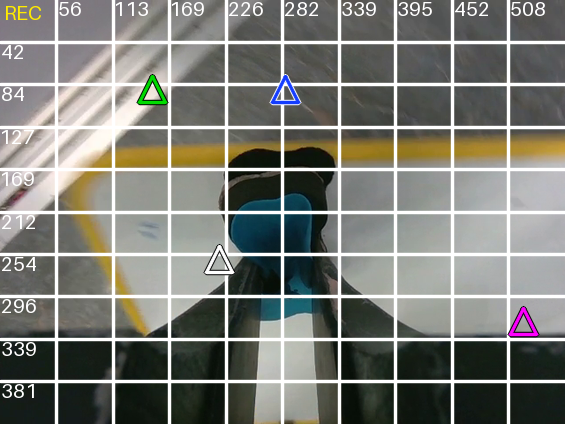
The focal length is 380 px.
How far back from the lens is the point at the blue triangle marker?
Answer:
From the viewpoint of this photo, the point at the blue triangle marker is 32.3 centimeters away.
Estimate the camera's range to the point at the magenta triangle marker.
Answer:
From the lens, the point at the magenta triangle marker is about 34.5 centimeters away.
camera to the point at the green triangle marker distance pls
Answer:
From the lens, the point at the green triangle marker is about 32.9 centimeters away.
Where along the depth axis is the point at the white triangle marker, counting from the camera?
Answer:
The range from the camera to the point at the white triangle marker is 33.5 centimeters.
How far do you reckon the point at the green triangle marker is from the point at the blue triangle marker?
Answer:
Taking depth into account, the point at the green triangle marker and the point at the blue triangle marker are 11.5 centimeters apart.
